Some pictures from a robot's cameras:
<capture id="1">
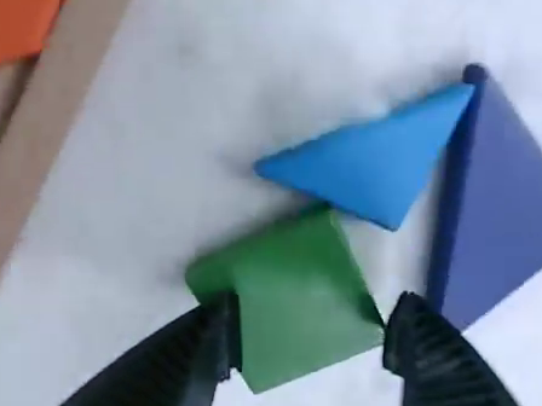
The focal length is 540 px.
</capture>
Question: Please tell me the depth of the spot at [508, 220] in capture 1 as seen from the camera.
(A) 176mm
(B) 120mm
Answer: (B) 120mm

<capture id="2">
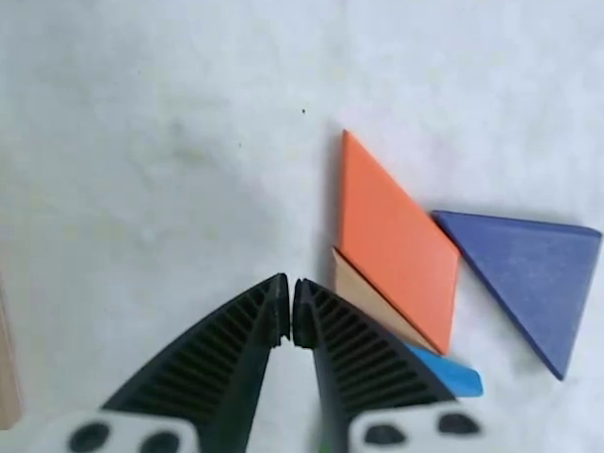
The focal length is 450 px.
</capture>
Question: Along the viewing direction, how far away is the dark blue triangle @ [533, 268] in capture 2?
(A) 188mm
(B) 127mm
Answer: (B) 127mm

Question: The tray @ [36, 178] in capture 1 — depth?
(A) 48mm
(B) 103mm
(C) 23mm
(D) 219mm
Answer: (B) 103mm

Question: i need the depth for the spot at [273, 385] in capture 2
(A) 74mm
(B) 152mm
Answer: (B) 152mm

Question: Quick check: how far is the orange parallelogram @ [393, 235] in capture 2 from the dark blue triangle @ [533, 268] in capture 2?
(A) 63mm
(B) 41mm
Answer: (B) 41mm

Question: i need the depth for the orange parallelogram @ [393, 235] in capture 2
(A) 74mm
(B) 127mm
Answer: (B) 127mm

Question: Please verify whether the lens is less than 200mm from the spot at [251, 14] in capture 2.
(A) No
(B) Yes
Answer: (B) Yes

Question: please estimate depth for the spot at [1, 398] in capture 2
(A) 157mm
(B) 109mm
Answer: (A) 157mm

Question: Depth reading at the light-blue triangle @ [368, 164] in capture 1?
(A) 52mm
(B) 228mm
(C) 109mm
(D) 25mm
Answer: (C) 109mm

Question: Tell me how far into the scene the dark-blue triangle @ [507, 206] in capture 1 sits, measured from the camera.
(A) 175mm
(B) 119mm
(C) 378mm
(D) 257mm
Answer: (B) 119mm

